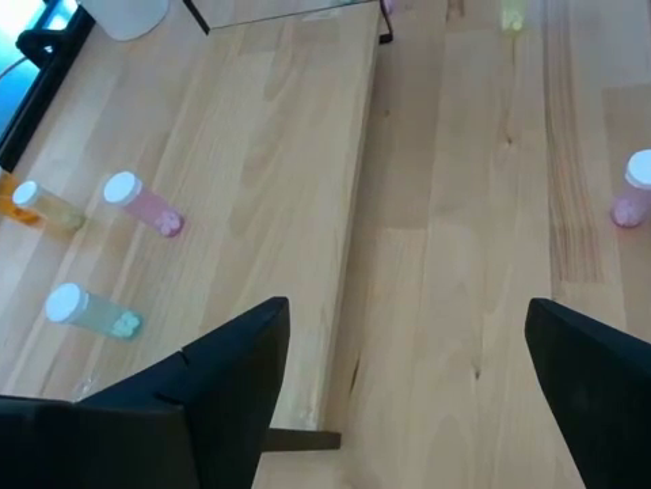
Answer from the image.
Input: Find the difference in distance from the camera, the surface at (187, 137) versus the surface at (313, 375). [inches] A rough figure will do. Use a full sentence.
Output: Relative to the camera, the surface at (187, 137) is deeper than the surface at (313, 375) by 6 inches.
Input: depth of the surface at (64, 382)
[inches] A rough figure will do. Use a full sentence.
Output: The picture puts the surface at (64, 382) at a depth of 16 inches.
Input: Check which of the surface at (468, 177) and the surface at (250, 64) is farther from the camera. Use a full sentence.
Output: Comparing the surface at (250, 64) and the surface at (468, 177), the more distant object is the surface at (250, 64).
